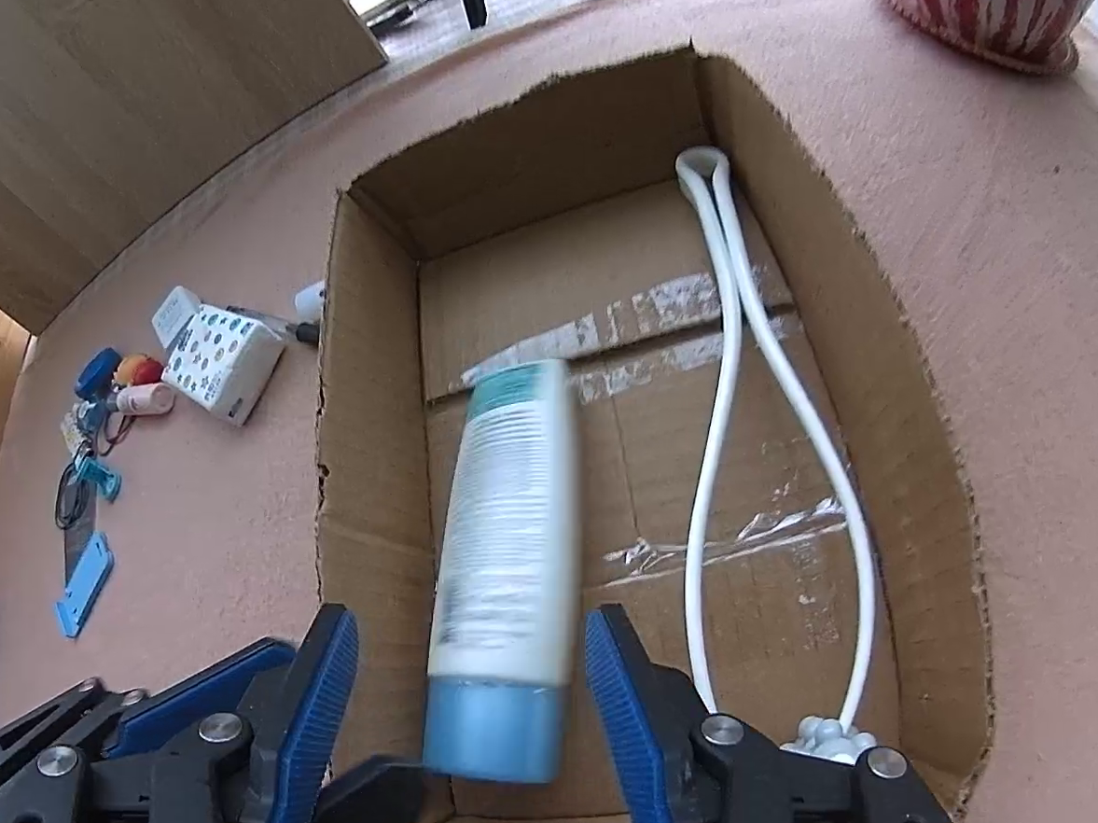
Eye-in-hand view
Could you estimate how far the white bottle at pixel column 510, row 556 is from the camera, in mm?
Close to 168 mm.
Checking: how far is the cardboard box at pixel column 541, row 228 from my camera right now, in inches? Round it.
It's about 9 in away.
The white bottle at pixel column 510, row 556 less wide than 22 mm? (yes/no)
no
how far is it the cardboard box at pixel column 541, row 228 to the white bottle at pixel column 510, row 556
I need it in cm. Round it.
15 cm
